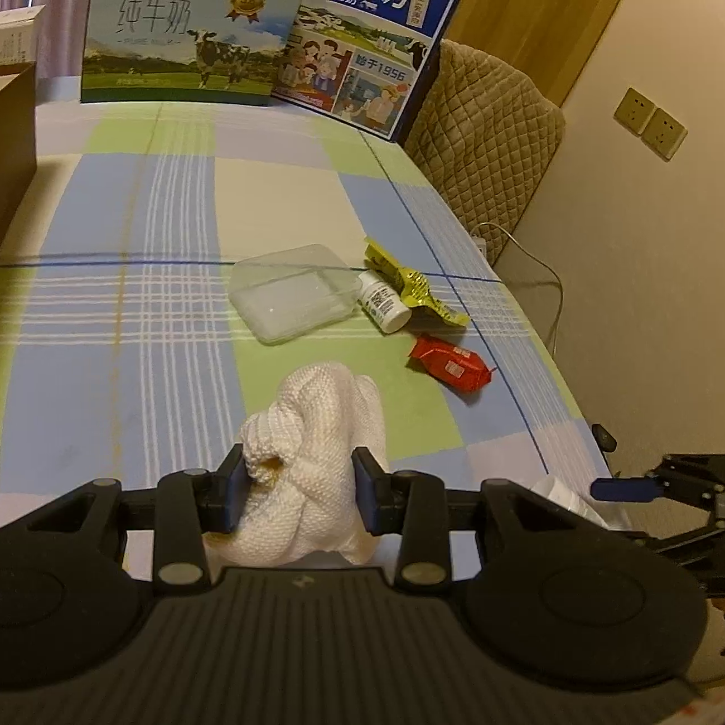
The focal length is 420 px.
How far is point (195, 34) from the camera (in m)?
0.410
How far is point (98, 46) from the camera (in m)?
0.372
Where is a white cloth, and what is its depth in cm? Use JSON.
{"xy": [300, 444], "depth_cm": 13.3}
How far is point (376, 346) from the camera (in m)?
0.308
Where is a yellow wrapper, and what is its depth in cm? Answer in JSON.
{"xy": [408, 283], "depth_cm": 31.1}
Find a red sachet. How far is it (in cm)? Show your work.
Pixel: (460, 368)
Edge pixels: (442, 380), (460, 348)
Size in the image = √((460 − 442)² + (380 − 348)²) = 37 px
Physical size ≈ 2.7 cm
Distance from the camera = focal length × physical size / size in the image = 420 × 2.7 / 37 = 30.6 cm
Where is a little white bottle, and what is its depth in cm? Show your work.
Pixel: (380, 300)
Edge pixels: (359, 276), (402, 326)
Size in the image = √((402 − 359)² + (326 − 276)²) = 66 px
Physical size ≈ 5.2 cm
Distance from the camera = focal length × physical size / size in the image = 420 × 5.2 / 66 = 33.1 cm
